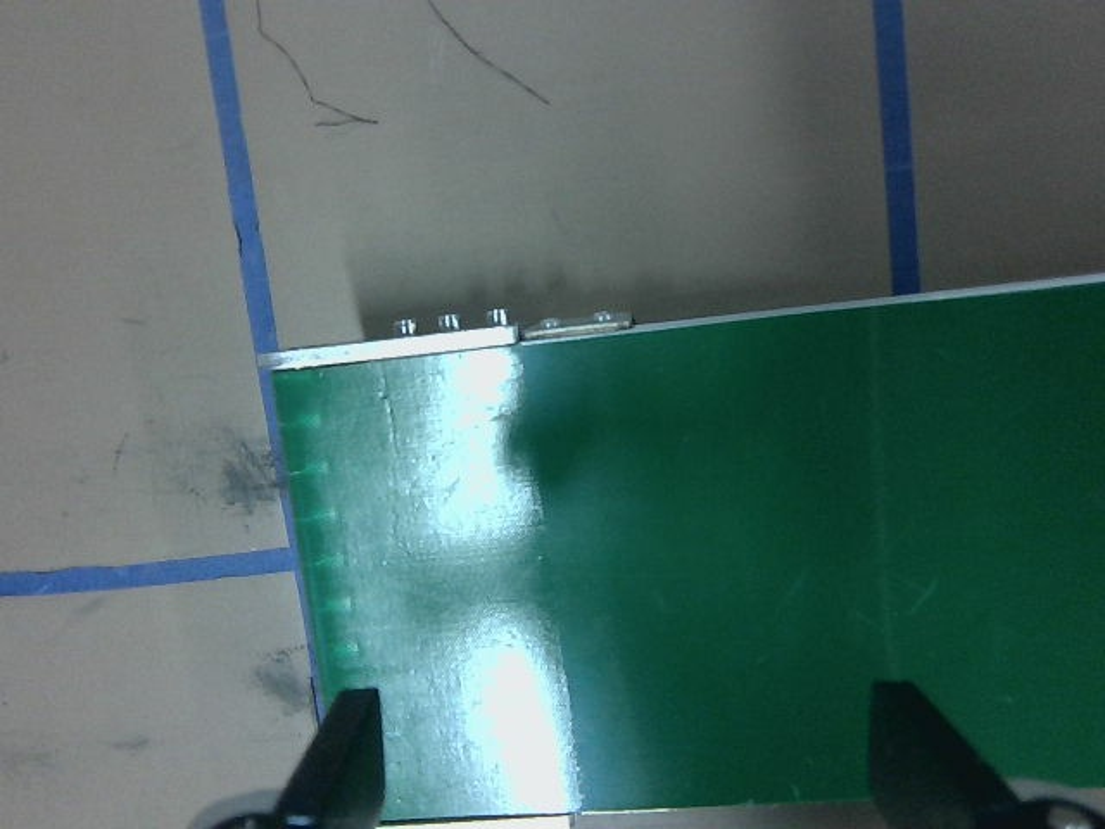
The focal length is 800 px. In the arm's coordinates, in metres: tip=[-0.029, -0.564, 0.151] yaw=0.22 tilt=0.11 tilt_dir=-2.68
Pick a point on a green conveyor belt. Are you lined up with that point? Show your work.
Green conveyor belt: at (624, 569)
Where the gripper would land: (626, 569)
Error right in the image ≈ -0.001 m
Error up in the image ≈ 0.000 m
Image right, in the arm's axes = (cos(yaw), sin(yaw)) = (cos(0.22), sin(0.22)) = (0.976, 0.218)
Image up, in the arm's axes = (-sin(yaw), cos(yaw)) = (-0.218, 0.976)
Move = error right × image right + error up × image up = -0.001 × (0.976, 0.218) + 0.000 × (-0.218, 0.976) = (-0.001, 0.000) m
Goal = tip + move = (-0.029, -0.564) + (-0.001, 0.000) = (-0.030, -0.564) m
Distance to move = √((-0.001)² + 0.000²) = 0.001 m
Lined up (within 0.02 m)? 0.001 < 0.02, so yes
